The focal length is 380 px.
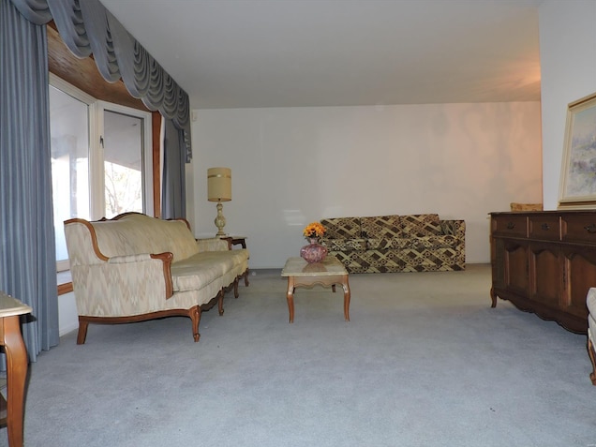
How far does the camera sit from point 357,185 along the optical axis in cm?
631

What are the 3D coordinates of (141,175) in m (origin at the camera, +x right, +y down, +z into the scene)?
(-2.03, -0.62, 5.01)

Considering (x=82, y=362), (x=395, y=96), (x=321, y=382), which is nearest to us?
(x=321, y=382)

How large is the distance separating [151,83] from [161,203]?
4.85ft

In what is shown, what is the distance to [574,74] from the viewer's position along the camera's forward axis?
2892 millimetres

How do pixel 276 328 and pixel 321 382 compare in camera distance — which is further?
pixel 276 328

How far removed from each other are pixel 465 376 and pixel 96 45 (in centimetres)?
323

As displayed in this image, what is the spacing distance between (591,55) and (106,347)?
3.88m

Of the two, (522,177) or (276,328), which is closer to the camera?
(276,328)

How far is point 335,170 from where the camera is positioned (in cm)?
630

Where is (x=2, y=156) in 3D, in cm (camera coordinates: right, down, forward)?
(-165, -37, 215)

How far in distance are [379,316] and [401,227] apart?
121 inches

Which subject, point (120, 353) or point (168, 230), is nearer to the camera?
point (120, 353)

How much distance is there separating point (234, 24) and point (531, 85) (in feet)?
14.2

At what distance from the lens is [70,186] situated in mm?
3906

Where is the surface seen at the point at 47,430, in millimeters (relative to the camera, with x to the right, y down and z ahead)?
(-975, 805, 1499)

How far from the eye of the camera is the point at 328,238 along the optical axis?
5.85 m

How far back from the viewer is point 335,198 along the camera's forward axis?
6310mm

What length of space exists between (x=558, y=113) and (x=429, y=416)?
109 inches

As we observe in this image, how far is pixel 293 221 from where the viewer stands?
630cm

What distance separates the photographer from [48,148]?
100 inches

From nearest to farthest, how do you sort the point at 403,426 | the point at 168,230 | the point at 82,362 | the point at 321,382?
1. the point at 403,426
2. the point at 321,382
3. the point at 82,362
4. the point at 168,230

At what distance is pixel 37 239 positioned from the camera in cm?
242
